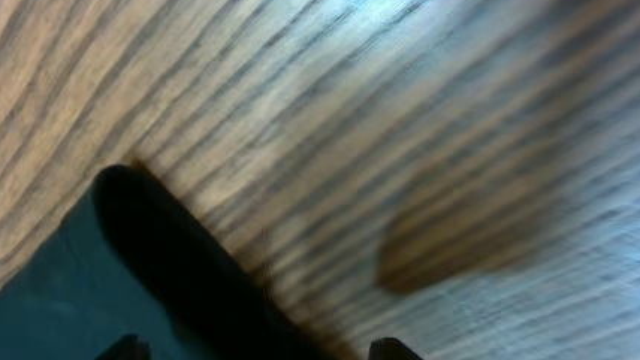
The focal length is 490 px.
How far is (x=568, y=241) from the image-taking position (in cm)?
9.2

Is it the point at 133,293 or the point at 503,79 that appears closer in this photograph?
the point at 503,79

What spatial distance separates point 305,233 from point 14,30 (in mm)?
86

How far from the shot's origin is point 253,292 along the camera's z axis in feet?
0.395

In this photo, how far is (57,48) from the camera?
0.352 ft

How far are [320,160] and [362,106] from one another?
14 mm

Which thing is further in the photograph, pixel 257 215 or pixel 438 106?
pixel 257 215

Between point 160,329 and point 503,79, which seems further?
point 160,329

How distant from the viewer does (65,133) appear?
0.118m

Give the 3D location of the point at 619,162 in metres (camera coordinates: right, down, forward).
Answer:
(0.048, -0.003, 0.084)

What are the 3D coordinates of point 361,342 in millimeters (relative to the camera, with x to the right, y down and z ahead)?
(9, 39, 117)

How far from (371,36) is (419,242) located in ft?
0.137

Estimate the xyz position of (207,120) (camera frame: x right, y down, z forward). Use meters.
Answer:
(-0.025, -0.013, 0.103)

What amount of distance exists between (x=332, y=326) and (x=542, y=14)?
0.078m

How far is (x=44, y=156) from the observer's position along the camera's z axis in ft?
0.406

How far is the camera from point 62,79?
111 mm

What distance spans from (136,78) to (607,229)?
0.096 metres

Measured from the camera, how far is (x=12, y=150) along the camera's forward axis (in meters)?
0.126

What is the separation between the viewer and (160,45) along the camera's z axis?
0.099 m

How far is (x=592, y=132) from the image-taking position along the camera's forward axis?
0.083 meters

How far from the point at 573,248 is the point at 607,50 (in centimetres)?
3.5
